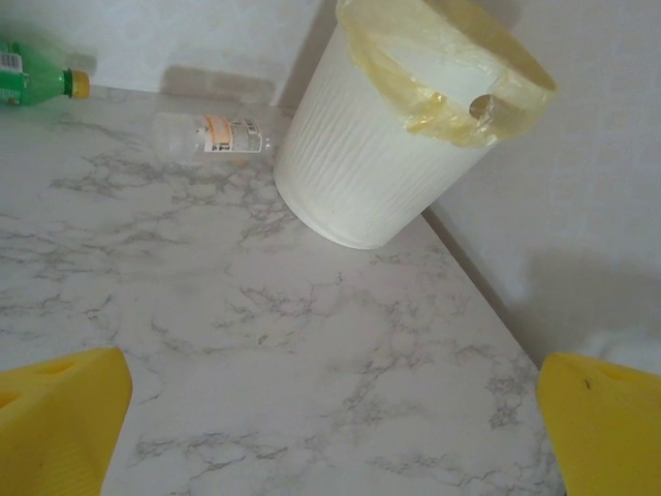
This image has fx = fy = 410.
### Suppose a robot drags the bottle near [184, 138] a little to the left. Relative to the image, is that away from the centre or toward the centre?
away from the centre

### A crop window starts centred on the image; to move it farther from the bottle near [184, 138], should it slide left or right?
right

